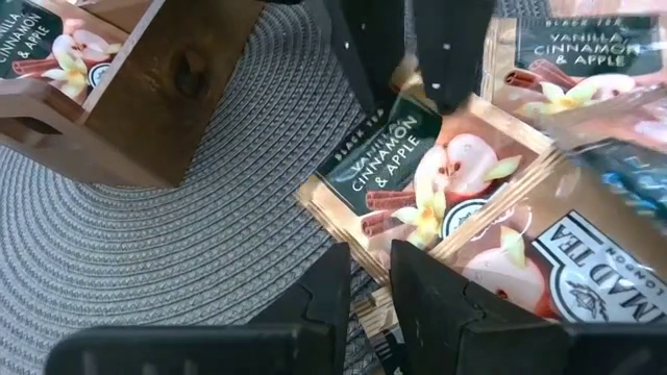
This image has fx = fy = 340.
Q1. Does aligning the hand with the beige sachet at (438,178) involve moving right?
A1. Yes

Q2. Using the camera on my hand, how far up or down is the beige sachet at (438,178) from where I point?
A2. 1.1 in up

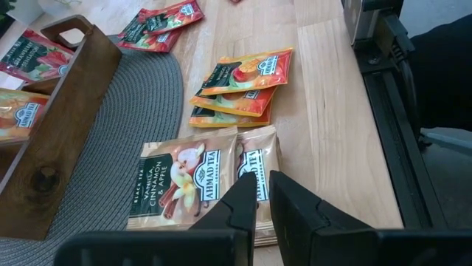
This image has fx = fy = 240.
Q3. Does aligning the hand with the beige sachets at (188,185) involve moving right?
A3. No

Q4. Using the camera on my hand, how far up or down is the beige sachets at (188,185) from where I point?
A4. 0.9 in down

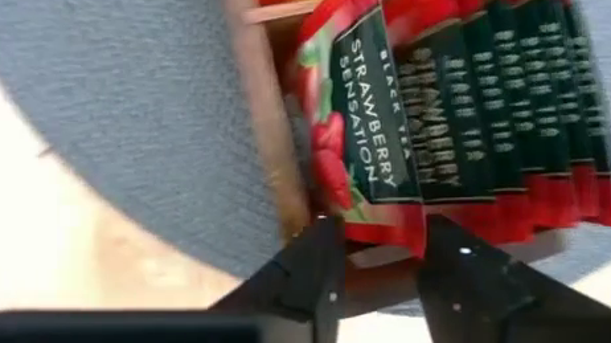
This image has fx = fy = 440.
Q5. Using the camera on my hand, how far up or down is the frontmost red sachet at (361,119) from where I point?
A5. 1.1 in up

